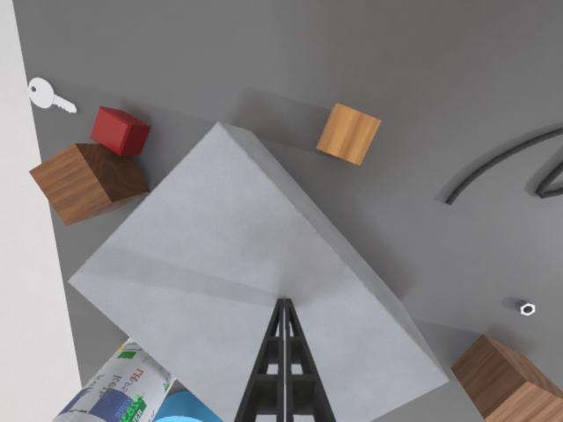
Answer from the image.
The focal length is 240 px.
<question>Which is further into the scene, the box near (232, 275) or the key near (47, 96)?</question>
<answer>Between the key near (47, 96) and the box near (232, 275), the one that lies farther from the camera is the key.</answer>
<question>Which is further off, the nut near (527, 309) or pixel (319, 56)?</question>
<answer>Ranking the nut near (527, 309) and pixel (319, 56) by depth, the farther comes out as the nut near (527, 309).</answer>
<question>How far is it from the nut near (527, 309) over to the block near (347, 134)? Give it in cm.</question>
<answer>Straight-line distance, the nut near (527, 309) to the block near (347, 134): 20.2 cm.</answer>
